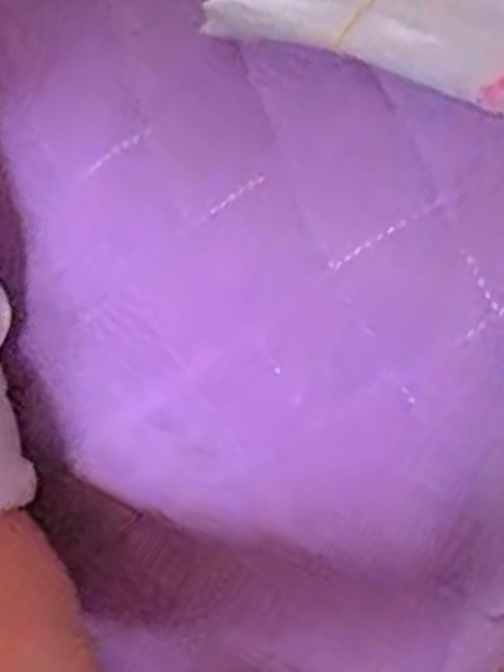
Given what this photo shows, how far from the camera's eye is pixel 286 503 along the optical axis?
0.977 feet

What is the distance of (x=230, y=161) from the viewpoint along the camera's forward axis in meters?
0.284

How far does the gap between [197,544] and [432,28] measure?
167mm

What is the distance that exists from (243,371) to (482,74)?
9.8 cm

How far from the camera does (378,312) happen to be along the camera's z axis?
25.5cm

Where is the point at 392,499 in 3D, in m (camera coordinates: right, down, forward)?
(0.038, 0.045, 0.275)

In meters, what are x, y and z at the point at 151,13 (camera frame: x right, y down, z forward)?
(-0.028, -0.090, 0.307)

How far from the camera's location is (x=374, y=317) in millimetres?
256

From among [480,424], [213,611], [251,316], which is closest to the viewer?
[480,424]

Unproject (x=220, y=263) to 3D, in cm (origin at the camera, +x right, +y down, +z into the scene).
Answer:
(-0.8, -1.9, 28.1)

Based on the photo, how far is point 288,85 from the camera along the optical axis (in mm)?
287

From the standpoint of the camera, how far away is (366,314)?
0.257 metres

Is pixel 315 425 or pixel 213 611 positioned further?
pixel 213 611

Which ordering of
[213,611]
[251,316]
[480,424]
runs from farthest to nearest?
[213,611] > [251,316] > [480,424]

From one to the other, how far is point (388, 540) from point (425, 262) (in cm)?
8.1

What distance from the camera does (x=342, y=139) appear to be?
274 mm

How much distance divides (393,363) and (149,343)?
8.2 centimetres

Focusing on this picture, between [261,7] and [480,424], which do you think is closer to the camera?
[480,424]

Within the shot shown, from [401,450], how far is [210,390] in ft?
0.203

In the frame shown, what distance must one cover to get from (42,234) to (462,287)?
0.132m

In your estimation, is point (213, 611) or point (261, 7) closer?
point (261, 7)

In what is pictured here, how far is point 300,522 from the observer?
0.977 ft

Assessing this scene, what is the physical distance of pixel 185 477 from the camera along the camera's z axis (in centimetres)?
31.7
